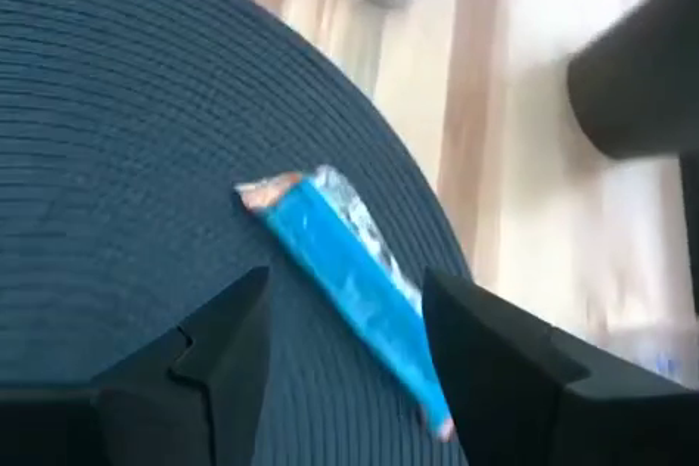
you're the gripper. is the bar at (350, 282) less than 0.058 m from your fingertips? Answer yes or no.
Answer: No
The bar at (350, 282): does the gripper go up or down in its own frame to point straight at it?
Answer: Down
